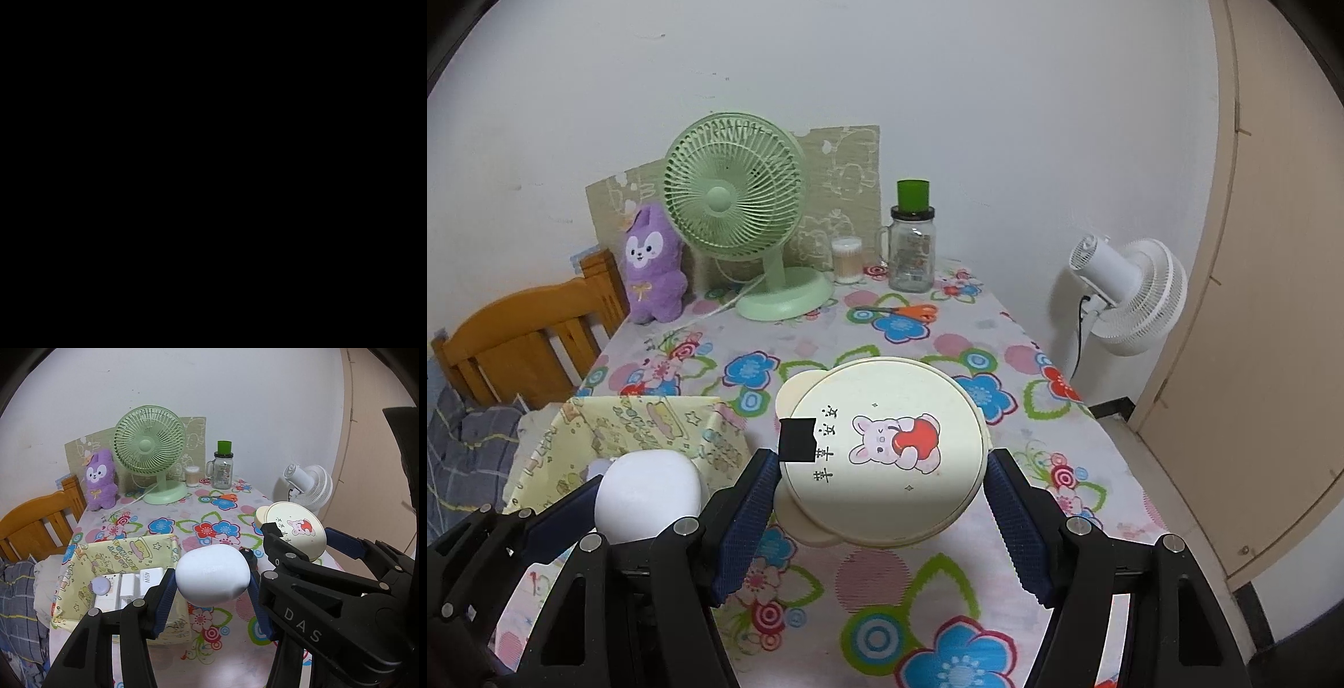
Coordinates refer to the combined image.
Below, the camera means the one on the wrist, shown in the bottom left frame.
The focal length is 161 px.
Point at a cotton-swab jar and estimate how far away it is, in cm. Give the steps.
Location: (191, 475)
Edges: (192, 465), (192, 487)
Apparent size = 487 - 465 = 22 px
True size ≈ 8.7 cm
Depth = focal length × true size / apparent size = 161 × 8.7 / 22 = 63.7 cm
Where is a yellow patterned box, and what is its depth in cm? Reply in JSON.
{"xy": [125, 554], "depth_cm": 25.5}
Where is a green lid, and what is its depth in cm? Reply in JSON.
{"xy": [224, 448], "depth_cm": 52.0}
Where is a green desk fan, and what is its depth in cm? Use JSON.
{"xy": [151, 452], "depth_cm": 37.0}
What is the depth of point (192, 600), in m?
0.105
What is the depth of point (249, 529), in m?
0.426
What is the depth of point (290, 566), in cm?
8.3
